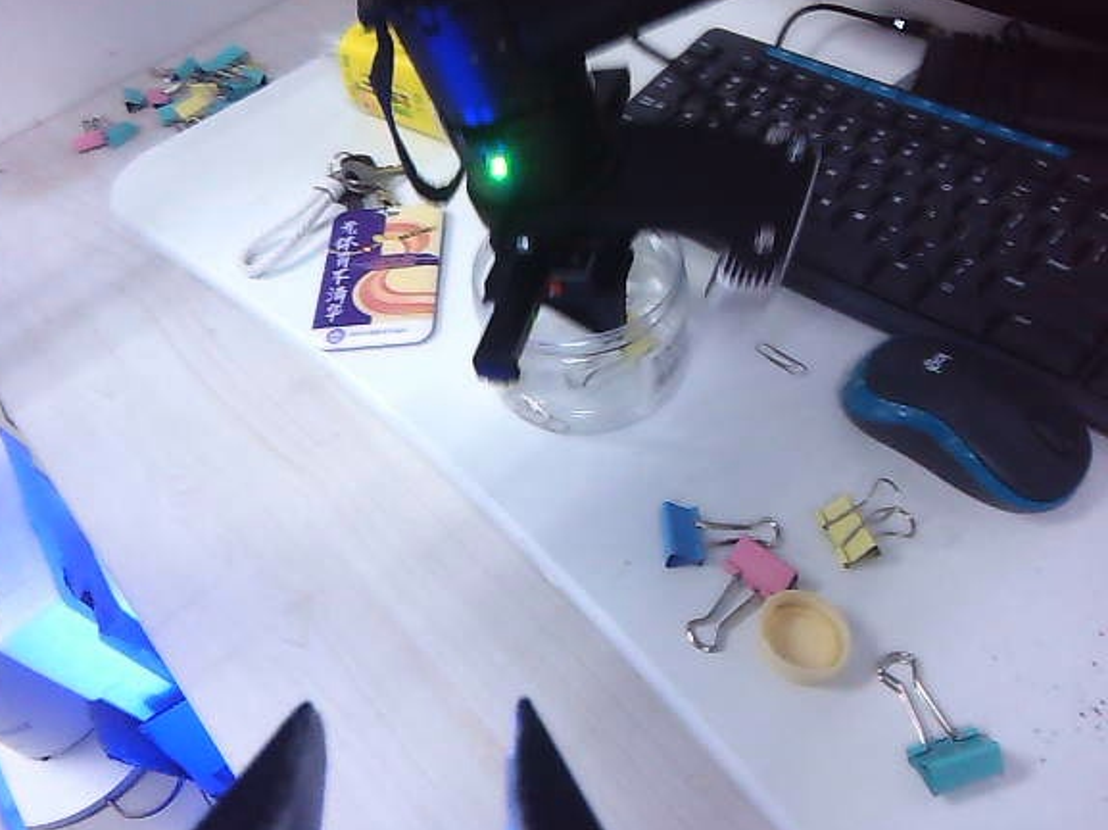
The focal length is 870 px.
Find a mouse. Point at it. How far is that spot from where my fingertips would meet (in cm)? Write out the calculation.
Where the fingertips would meet: at (423, 711), depth ≈ 9.6 cm
Mouse: at (974, 417), depth ≈ 35.2 cm
Ahead = object depth - fingertip depth = 35.2 - 9.6 = 25.6 cm
Right of the fingertips ≈ 19.7 cm
Down from the fingertips ≈ -1.9 cm
Total distance = sqrt(ahead^2 + right^2 + down^2) = sqrt(25.6^2 + 19.7^2 + (-1.9)^2) = 32.4 cm
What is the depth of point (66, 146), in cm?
75.3
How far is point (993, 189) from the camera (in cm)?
43.8
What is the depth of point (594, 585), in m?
0.365
